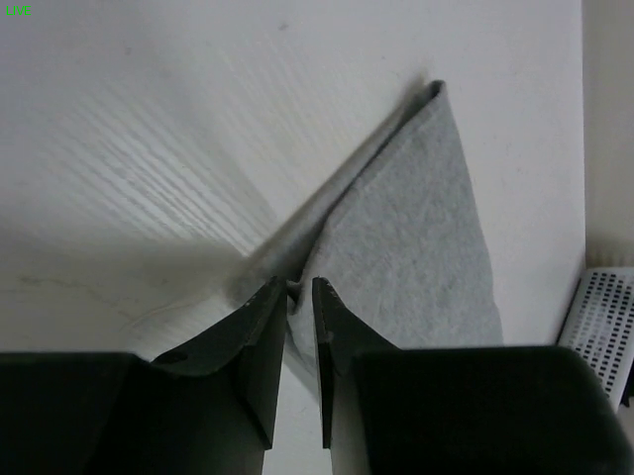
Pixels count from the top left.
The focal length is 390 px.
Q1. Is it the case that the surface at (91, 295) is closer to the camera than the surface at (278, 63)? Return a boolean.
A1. True

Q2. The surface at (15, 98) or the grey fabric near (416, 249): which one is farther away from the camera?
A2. The grey fabric near (416, 249).

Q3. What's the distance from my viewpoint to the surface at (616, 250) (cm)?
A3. About 70.2 centimetres.

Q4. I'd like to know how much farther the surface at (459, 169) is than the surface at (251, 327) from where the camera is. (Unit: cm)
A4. About 17.4 centimetres.

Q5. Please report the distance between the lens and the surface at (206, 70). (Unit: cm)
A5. About 13.1 centimetres.

